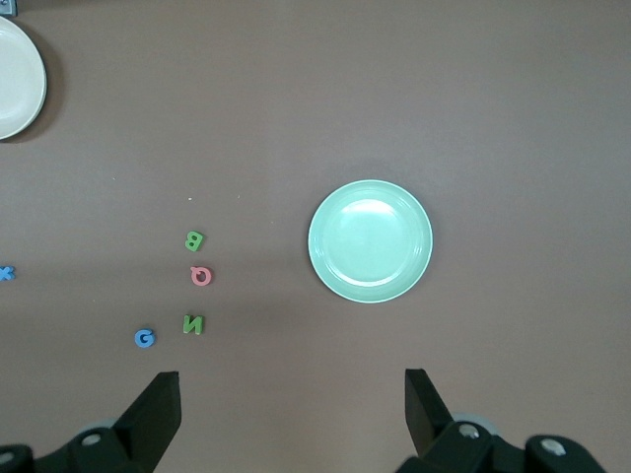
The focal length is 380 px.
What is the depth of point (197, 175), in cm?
63.3
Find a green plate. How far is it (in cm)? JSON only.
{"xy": [370, 241], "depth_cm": 63.1}
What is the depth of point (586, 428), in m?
0.645
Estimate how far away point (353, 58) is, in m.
0.611
